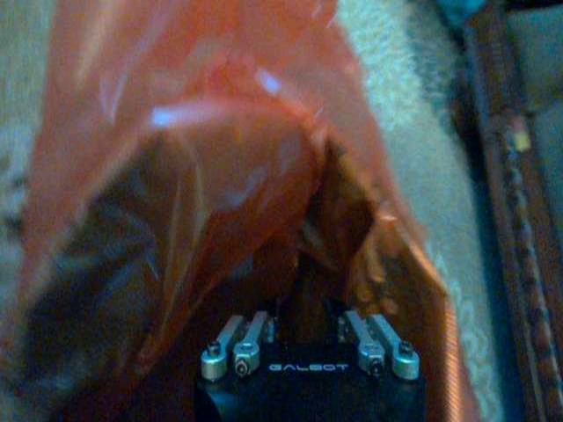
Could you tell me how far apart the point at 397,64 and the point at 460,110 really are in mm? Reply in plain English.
Approximately 201 mm.

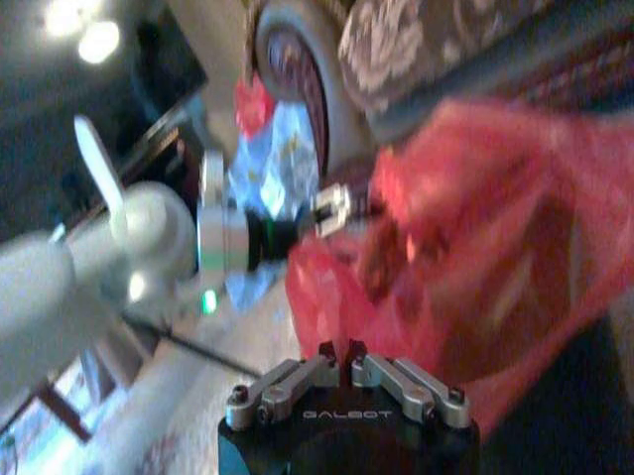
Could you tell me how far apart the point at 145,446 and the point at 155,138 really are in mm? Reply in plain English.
Approximately 1619 mm.

